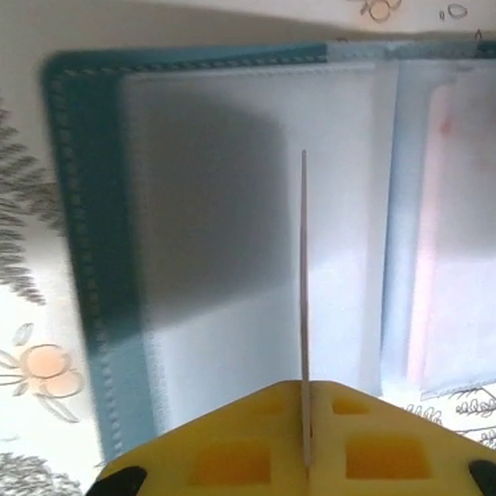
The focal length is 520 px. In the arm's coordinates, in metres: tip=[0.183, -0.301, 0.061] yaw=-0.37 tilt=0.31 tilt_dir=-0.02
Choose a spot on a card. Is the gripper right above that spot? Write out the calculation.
Card: at (303, 269)
Where the gripper would land: (256, 296)
Error right in the picture ~ 0.013 m
Error up in the picture ~ 0.006 m
Picture right, in the arm's axes = (cos(yaw), sin(yaw)) = (cos(-0.37), sin(-0.37)) = (0.932, -0.362)
Picture up, in the arm's axes = (-sin(yaw), cos(yaw)) = (0.362, 0.932)
Move = error right * picture right + error up * picture up = 0.013 * (0.932, -0.362) + 0.006 * (0.362, 0.932) = (0.014, 0.001) m
New position = tip + move = (0.183, -0.301) + (0.014, 0.001) = (0.197, -0.300) m
Length of the move = sqrt(0.014**2 + 0.001**2) = 0.014 m
Lined up (within 0.02 m)? 0.014 < 0.02, so yes
